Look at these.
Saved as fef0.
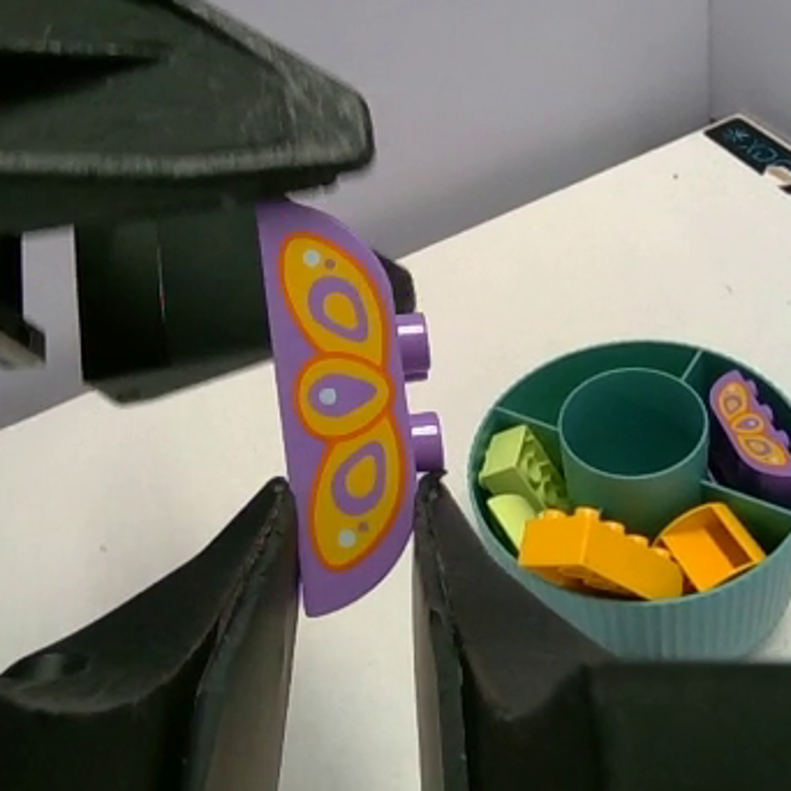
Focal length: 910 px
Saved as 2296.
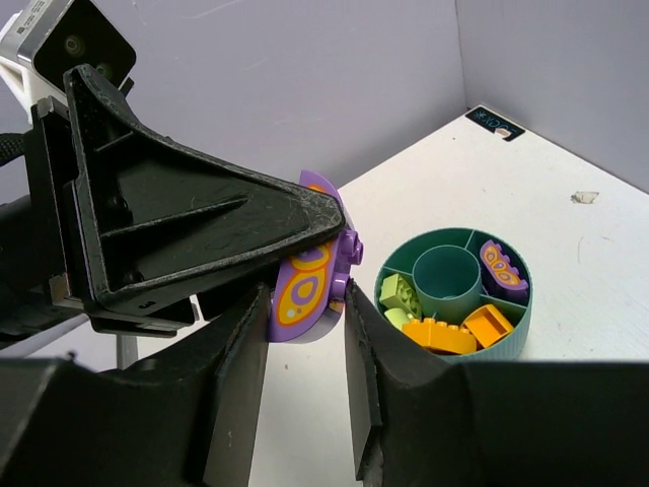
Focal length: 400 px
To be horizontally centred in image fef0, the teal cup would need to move left.
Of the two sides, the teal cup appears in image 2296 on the right.
